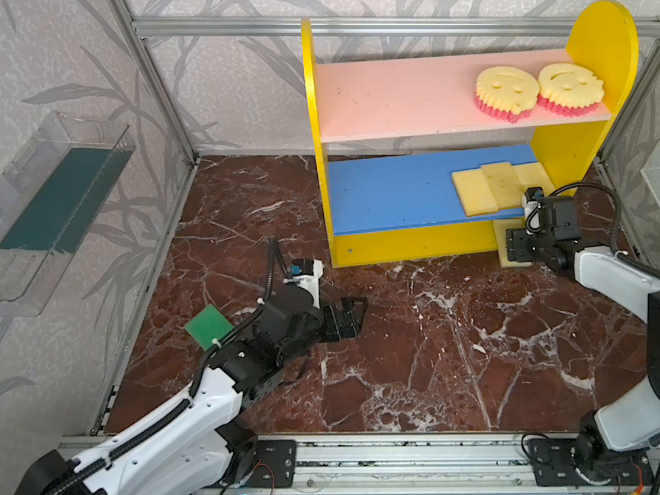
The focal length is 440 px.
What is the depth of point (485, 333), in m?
0.908
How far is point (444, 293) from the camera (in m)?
0.966
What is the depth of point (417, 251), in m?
1.017
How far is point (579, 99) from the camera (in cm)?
70.4
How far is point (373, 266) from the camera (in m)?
1.008
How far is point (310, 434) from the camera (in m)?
0.790
